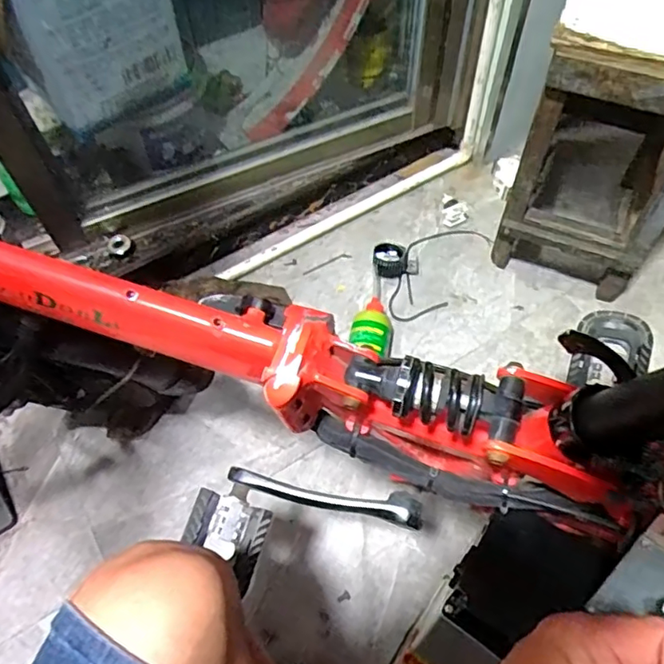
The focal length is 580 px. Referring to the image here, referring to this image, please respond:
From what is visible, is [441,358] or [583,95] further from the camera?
[583,95]

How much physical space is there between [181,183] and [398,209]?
0.387 meters

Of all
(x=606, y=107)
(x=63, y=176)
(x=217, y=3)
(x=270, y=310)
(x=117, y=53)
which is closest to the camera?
(x=270, y=310)

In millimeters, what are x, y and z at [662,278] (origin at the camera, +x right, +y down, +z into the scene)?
(558, -91, 978)

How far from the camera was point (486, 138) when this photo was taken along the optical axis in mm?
1065

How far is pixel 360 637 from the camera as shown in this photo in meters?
0.707

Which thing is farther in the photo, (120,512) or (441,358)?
(441,358)

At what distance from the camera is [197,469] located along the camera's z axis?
0.810 meters

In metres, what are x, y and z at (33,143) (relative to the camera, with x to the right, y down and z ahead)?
(-0.408, -0.258, 0.794)

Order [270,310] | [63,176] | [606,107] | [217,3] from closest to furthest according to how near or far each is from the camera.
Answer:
1. [270,310]
2. [63,176]
3. [606,107]
4. [217,3]

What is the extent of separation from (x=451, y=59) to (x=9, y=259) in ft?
2.606

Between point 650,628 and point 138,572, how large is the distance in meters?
0.278

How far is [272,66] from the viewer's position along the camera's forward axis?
1080 millimetres

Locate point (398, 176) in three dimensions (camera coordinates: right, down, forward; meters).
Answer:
(0.126, -0.295, 1.100)

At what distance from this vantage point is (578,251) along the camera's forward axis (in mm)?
875

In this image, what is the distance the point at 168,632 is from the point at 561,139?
1015 millimetres

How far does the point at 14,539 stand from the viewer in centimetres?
76.7

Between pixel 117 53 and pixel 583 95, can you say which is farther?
pixel 583 95

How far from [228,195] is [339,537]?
57.8 cm

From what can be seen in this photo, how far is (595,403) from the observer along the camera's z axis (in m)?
0.323

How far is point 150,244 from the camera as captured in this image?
0.931m

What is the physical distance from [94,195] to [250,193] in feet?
0.810

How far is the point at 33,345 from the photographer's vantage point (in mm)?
532
